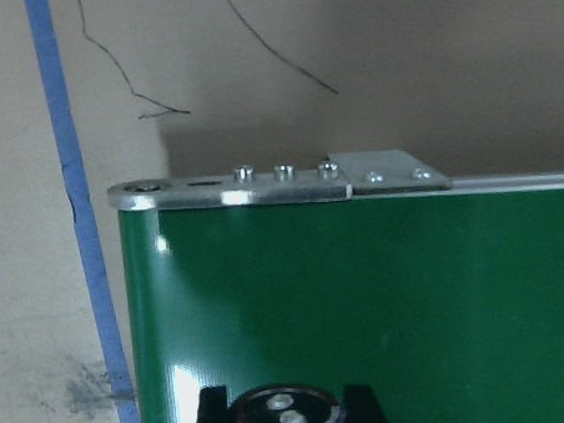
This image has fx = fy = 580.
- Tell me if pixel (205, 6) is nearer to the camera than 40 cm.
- Yes.
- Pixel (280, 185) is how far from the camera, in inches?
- 8 in.
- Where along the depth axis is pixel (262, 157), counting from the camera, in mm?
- 260 mm.
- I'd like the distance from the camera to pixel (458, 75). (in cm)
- 26 cm.
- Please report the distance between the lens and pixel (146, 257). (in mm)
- 196 mm.
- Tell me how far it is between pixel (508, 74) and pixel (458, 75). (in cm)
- 2 cm.
